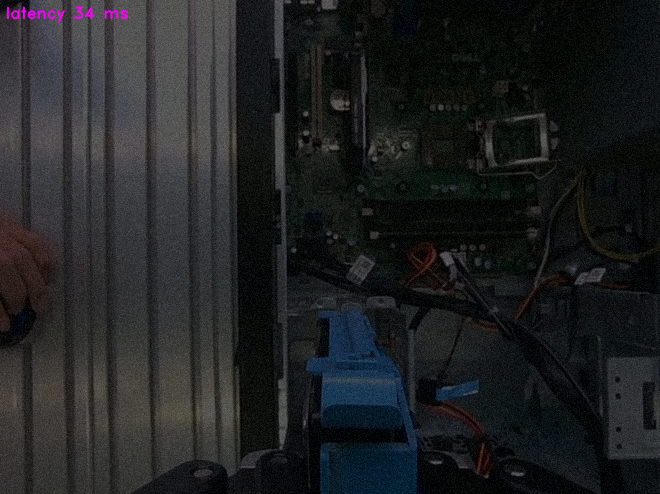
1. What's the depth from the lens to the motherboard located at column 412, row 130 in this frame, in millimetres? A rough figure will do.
415 millimetres
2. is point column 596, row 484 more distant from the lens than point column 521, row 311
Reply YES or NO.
NO
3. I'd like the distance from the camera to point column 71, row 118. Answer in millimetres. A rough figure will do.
419 millimetres
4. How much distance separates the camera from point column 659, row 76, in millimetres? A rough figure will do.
282 millimetres
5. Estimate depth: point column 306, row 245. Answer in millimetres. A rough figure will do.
368 millimetres
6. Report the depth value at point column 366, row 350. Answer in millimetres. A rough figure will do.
150 millimetres
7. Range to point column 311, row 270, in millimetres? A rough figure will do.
355 millimetres
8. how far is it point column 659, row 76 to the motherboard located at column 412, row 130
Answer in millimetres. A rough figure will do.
185 millimetres
